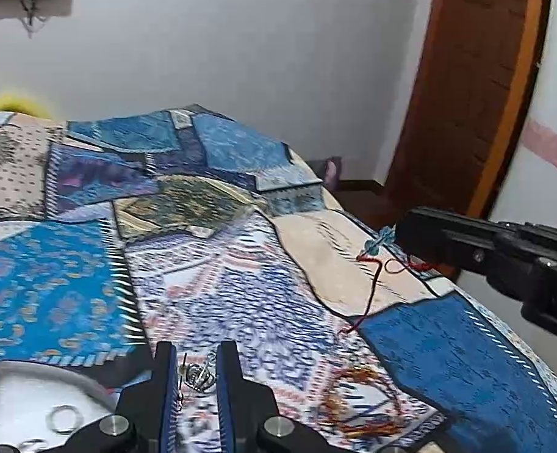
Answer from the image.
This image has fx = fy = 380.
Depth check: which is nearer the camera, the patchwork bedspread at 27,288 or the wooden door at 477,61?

patchwork bedspread

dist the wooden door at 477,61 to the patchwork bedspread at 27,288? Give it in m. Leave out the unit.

2.12

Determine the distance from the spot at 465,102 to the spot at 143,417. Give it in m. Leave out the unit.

2.12

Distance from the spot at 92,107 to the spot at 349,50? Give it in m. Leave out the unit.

1.33

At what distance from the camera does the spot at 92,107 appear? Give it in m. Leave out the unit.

1.32

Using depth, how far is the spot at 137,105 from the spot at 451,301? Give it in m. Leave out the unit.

1.41

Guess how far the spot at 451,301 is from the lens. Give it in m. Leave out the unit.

0.41

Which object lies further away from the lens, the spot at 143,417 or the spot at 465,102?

spot at 465,102

